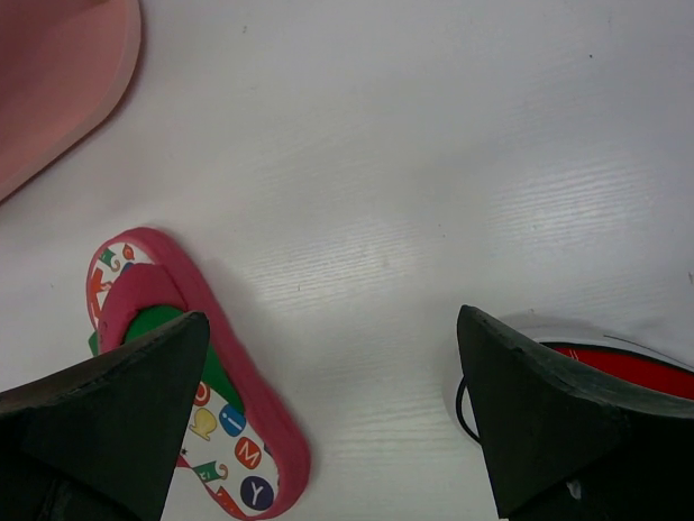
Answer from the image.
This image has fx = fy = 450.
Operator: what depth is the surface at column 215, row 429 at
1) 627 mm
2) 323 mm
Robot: 2
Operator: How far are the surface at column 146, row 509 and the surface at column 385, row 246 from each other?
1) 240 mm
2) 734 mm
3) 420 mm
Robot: 1
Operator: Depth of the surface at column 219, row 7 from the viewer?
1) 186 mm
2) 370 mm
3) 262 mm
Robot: 2
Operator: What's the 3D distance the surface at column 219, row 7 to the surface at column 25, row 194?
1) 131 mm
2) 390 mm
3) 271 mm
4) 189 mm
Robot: 3
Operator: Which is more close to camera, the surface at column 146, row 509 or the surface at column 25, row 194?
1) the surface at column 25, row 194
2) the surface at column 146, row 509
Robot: 2
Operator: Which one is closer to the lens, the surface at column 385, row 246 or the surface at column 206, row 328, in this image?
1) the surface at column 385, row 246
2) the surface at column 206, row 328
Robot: 2
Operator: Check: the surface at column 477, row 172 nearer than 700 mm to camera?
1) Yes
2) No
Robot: 1
